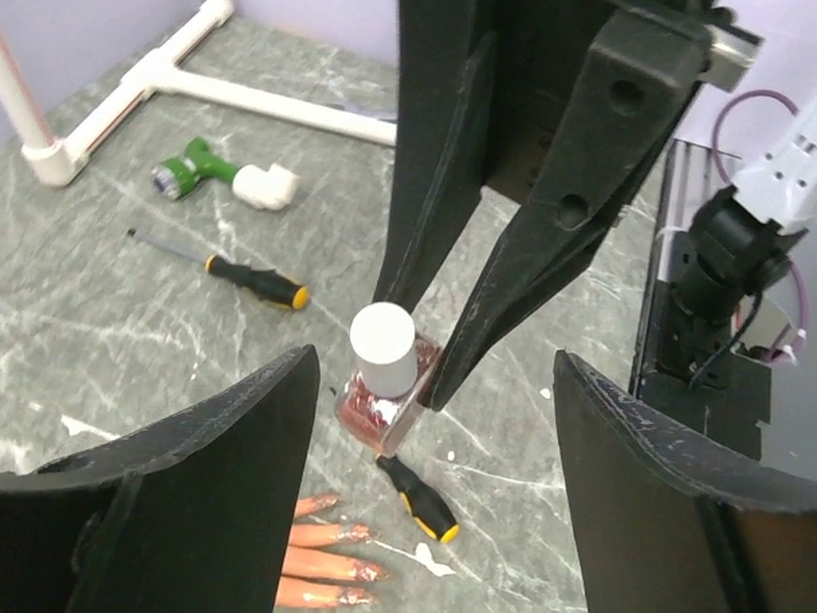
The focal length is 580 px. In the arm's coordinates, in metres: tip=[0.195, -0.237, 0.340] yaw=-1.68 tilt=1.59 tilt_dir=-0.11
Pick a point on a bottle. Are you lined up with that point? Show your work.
Bottle: pixel (396, 352)
Going straight down, the gripper lands: below the picture
Offset right in the picture ≈ -0.010 m
Offset up in the picture ≈ -0.005 m (measured in the arm's xy plane; from this camera angle, the point appears above the landing spot)
Picture right, in the arm's axes = (cos(yaw), sin(yaw)) = (cos(-1.68), sin(-1.68)) = (-0.109, -0.994)
Picture up, in the arm's axes = (-sin(yaw), cos(yaw)) = (0.994, -0.109)
Move = offset right · picture right + offset up · picture up = -0.010 · (-0.109, -0.994) + (-0.005) · (0.994, -0.109) = (-0.004, 0.010) m
Goal = tip + move = (0.195, -0.237) + (-0.004, 0.010) = (0.191, -0.227) m
Length of the move = √((-0.004)² + 0.010²) = 0.011 m
Lined up (within 0.02 m)? 0.011 < 0.02, so yes
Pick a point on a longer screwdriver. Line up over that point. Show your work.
Longer screwdriver: pixel (278, 290)
Going straight down, the gripper lands: below the picture
Offset right in the picture ≈ -0.129 m
Offset up in the picture ≈ 0.256 m
Picture right, in the arm's axes = (cos(yaw), sin(yaw)) = (cos(-1.68), sin(-1.68)) = (-0.109, -0.994)
Picture up, in the arm's axes = (-sin(yaw), cos(yaw)) = (0.994, -0.109)
Move = offset right · picture right + offset up · picture up = -0.129 · (-0.109, -0.994) + 0.256 · (0.994, -0.109) = (0.269, 0.100) m
Goal = tip + move = (0.195, -0.237) + (0.269, 0.100) = (0.464, -0.137) m
Length of the move = √(0.269² + 0.100²) = 0.287 m
Lined up before moving (within 0.02 m)? 0.287 ≥ 0.02, so no
